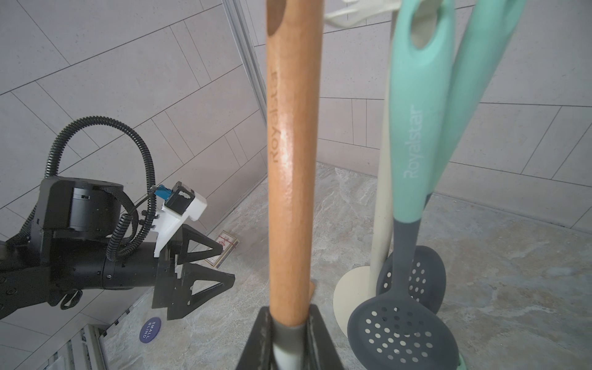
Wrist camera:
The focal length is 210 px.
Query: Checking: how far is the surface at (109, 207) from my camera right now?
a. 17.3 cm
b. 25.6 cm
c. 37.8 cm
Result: b
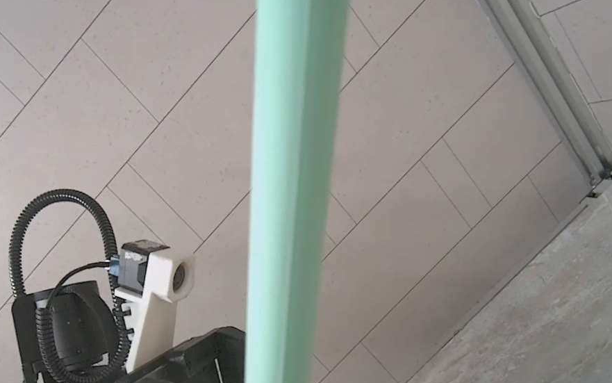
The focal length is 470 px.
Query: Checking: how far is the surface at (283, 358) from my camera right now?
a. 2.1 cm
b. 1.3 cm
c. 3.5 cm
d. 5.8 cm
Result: d
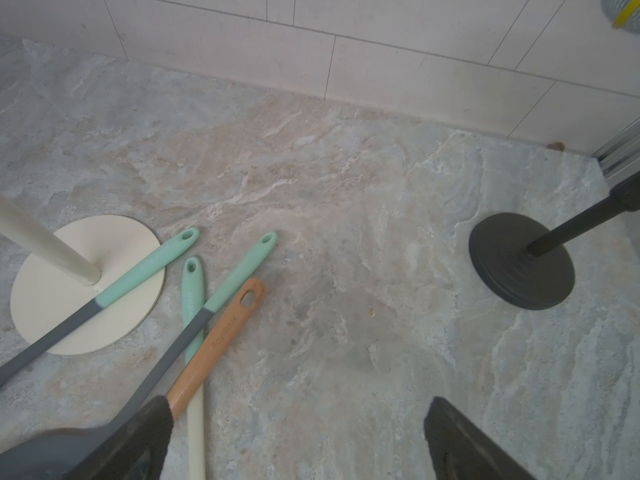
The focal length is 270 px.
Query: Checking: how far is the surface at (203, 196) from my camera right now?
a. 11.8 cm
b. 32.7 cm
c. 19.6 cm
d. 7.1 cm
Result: b
